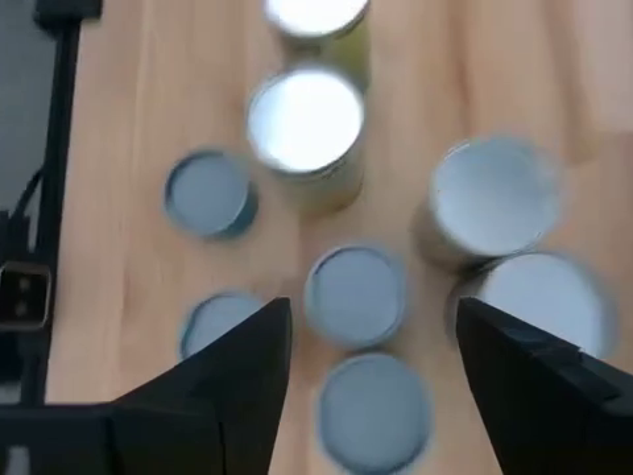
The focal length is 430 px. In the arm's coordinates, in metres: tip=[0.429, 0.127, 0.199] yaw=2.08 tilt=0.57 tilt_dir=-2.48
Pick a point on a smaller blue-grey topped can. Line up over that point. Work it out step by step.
Smaller blue-grey topped can: pixel (355, 293)
Where the gripper would land: (383, 323)
Gap right in the picture ~ -0.017 m
Gap up in the picture ~ 0.019 m
Picture right, in the arm's axes = (cos(yaw), sin(yaw)) = (cos(2.08), sin(2.08)) = (-0.487, 0.873)
Picture up, in the arm's axes = (-sin(yaw), cos(yaw)) = (-0.873, -0.487)
Move = gap right * picture right + gap up * picture up = -0.017 * (-0.487, 0.873) + 0.019 * (-0.873, -0.487) = (-0.008, -0.024) m
Target = tip + move = (0.429, 0.127) + (-0.008, -0.024) = (0.421, 0.103) m
Distance to move = sqrt((-0.008)**2 + (-0.024)**2) = 0.025 m
Lined up before moving (within 0.02 m)? 0.025 >= 0.02, so no
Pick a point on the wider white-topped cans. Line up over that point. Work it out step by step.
Wider white-topped cans: pixel (305, 120)
Where the gripper would land: (383, 323)
Gap right in the picture ~ -0.042 m
Gap up in the picture ~ 0.112 m
Picture right, in the arm's axes = (cos(yaw), sin(yaw)) = (cos(2.08), sin(2.08)) = (-0.487, 0.873)
Picture up, in the arm's axes = (-sin(yaw), cos(yaw)) = (-0.873, -0.487)
Move = gap right * picture right + gap up * picture up = -0.042 * (-0.487, 0.873) + 0.112 * (-0.873, -0.487) = (-0.077, -0.091) m
Target = tip + move = (0.429, 0.127) + (-0.077, -0.091) = (0.352, 0.036) m
Distance to move = sqrt((-0.077)**2 + (-0.091)**2) = 0.119 m
Lined up before moving (within 0.02 m)? 0.119 >= 0.02, so no
